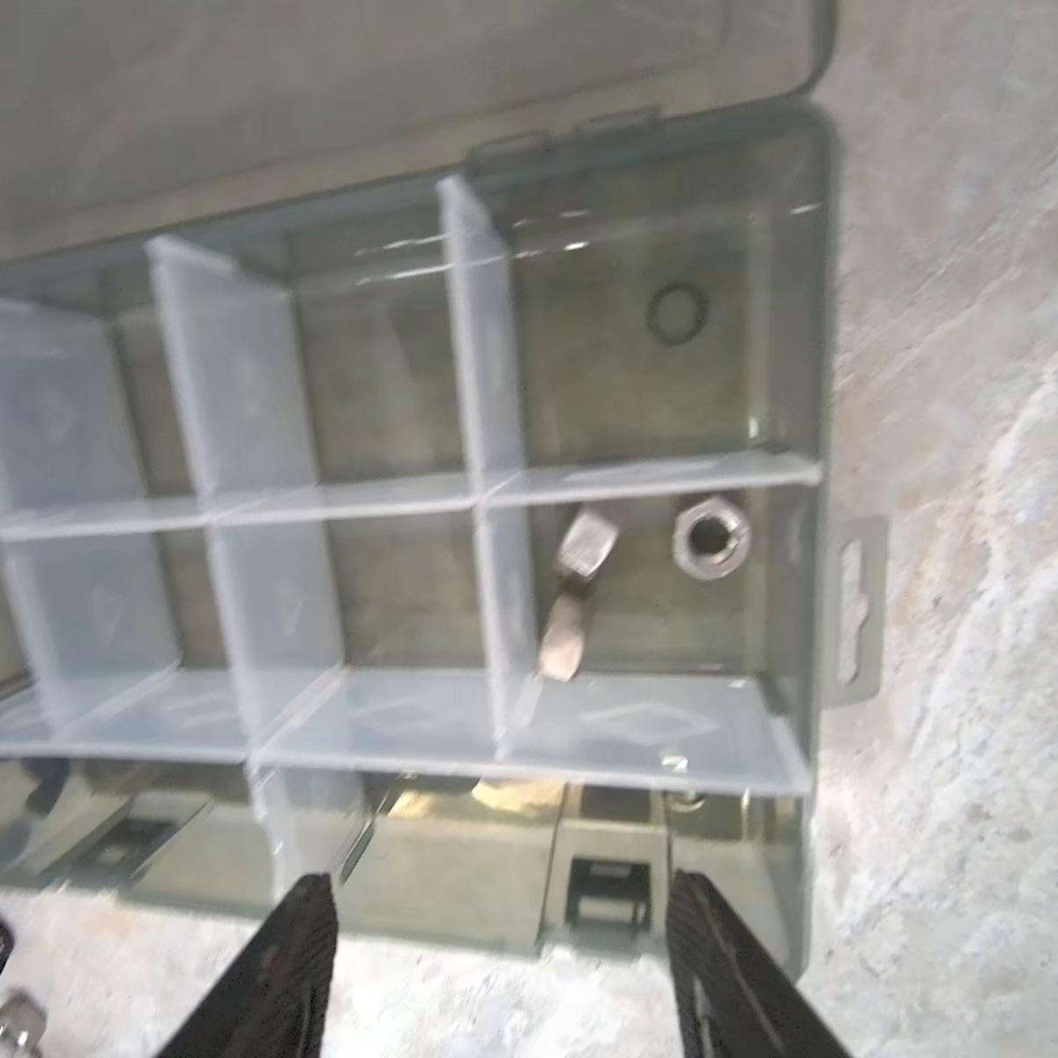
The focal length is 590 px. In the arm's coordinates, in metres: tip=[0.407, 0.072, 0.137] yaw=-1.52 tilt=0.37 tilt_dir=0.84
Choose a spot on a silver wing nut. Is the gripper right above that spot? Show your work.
Silver wing nut: at (566, 648)
Where the gripper would land: (570, 687)
Error right in the image ≈ -0.001 m
Error up in the image ≈ 0.011 m
Image right, in the arm's axes = (cos(yaw), sin(yaw)) = (cos(-1.52), sin(-1.52)) = (0.051, -0.999)
Image up, in the arm's axes = (-sin(yaw), cos(yaw)) = (0.999, 0.051)
Move = error right * image right + error up * image up = -0.001 * (0.051, -0.999) + 0.011 * (0.999, 0.051) = (0.011, 0.002) m
Goal = tip + move = (0.407, 0.072) + (0.011, 0.002) = (0.418, 0.074) m
Distance to move = sqrt(0.011^2 + 0.002^2) = 0.011 m
Lined up (within 0.02 m)? 0.011 < 0.02, so yes
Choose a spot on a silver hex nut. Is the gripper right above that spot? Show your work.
Silver hex nut: at (707, 540)
Where the gripper would land: (570, 687)
Error right in the image ≈ 0.037 m
Error up in the image ≈ 0.039 m
Image right, in the arm's axes = (cos(yaw), sin(yaw)) = (cos(-1.52), sin(-1.52)) = (0.051, -0.999)
Image up, in the arm's axes = (-sin(yaw), cos(yaw)) = (0.999, 0.051)
Move = error right * image right + error up * image up = 0.037 * (0.051, -0.999) + 0.039 * (0.999, 0.051) = (0.041, -0.035) m
Goal = tip + move = (0.407, 0.072) + (0.041, -0.035) = (0.448, 0.037) m
Distance to move = sqrt(0.041^2 + (-0.035)^2) = 0.054 m
Lined up (within 0.02 m)? 0.054 >= 0.02, so no
